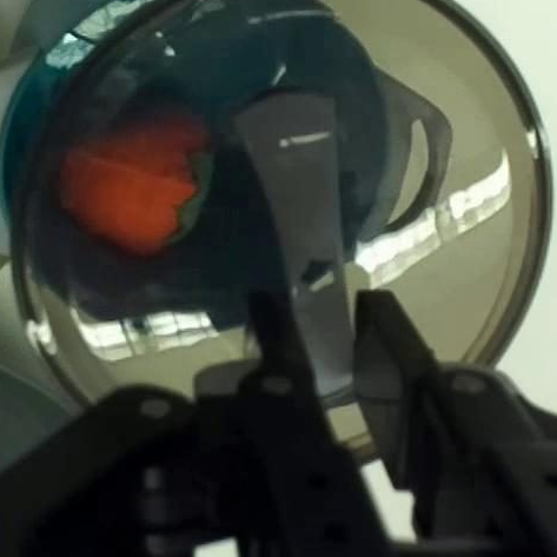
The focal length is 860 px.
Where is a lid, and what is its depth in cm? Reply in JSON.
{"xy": [298, 87], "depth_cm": 17.3}
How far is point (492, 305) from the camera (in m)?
0.196
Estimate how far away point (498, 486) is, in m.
0.097
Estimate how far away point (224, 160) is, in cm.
17.6
